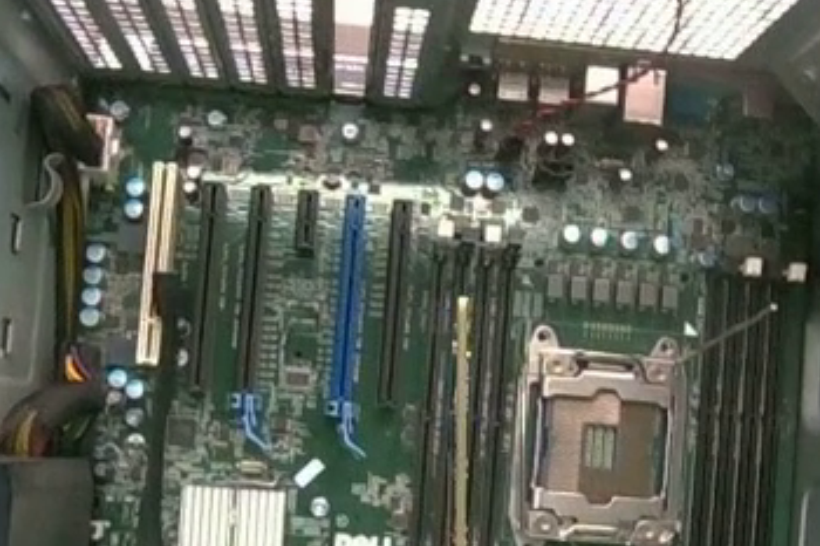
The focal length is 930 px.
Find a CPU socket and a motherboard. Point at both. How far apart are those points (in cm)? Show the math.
CPU socket: at (600, 425), depth ≈ 40.9 cm
Motherboard: at (345, 284), depth ≈ 39.5 cm
Difference across the image ≈ 12.7 cm
Depth difference = 40.9 - 39.5 = 1.4 cm
Distance = √(difference across the image² + depth difference²) = √(12.7² + 1.4²) = 12.8 cm
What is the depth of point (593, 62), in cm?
38.6
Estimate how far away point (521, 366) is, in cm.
40.8
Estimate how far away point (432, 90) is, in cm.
39.0
